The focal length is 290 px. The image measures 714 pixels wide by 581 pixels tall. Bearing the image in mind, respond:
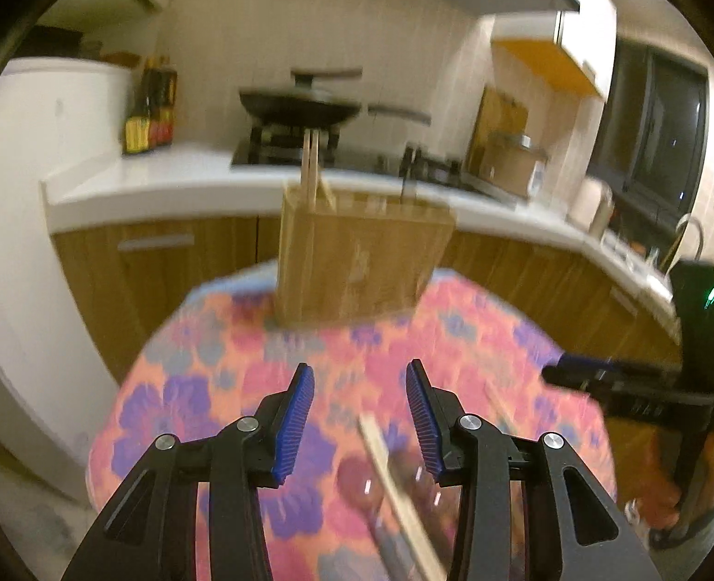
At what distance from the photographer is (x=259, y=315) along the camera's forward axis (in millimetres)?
314

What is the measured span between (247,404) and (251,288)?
0.168 meters

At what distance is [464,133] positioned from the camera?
1.055 metres

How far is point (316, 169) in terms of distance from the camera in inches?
7.99

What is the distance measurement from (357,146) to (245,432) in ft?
3.506

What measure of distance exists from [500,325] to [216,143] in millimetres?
855

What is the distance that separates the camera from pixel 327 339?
309 millimetres

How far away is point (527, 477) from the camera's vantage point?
0.058 metres

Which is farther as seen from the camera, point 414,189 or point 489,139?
point 489,139

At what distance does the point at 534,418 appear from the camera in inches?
10.50

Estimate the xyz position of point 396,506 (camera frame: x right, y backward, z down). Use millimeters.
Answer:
(30, -172, 167)

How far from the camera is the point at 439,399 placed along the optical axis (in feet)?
0.291

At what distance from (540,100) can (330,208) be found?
5.239 feet

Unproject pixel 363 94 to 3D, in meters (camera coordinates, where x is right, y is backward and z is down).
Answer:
(0.019, -0.846, -0.705)

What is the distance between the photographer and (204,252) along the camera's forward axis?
0.418m

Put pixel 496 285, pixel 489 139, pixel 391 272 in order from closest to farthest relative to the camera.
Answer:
pixel 391 272, pixel 496 285, pixel 489 139

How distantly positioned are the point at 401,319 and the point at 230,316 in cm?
21.1

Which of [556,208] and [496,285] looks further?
[556,208]

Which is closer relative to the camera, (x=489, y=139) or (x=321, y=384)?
(x=321, y=384)

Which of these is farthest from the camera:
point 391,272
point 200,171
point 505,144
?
point 505,144

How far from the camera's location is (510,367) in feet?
1.094

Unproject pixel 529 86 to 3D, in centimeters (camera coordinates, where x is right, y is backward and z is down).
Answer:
(86.9, -96.6, -105.1)

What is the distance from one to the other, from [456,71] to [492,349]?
1130 millimetres
